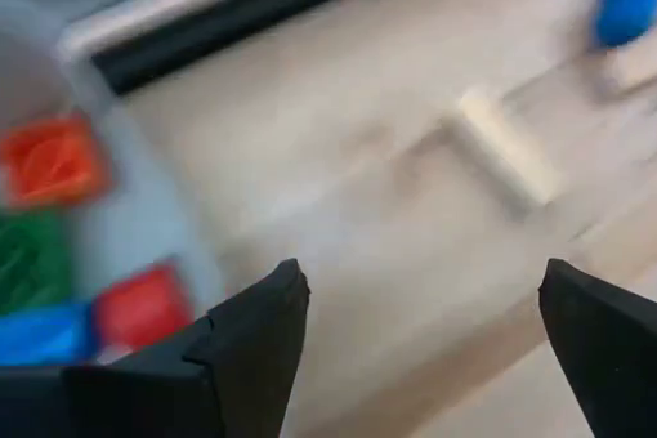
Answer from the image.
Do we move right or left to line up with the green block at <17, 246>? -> Hmm, left.
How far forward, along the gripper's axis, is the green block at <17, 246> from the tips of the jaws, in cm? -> 6.6 cm forward.
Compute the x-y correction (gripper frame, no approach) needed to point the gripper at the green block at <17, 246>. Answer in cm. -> Move the gripper 16.9 cm left and 2.1 cm down.
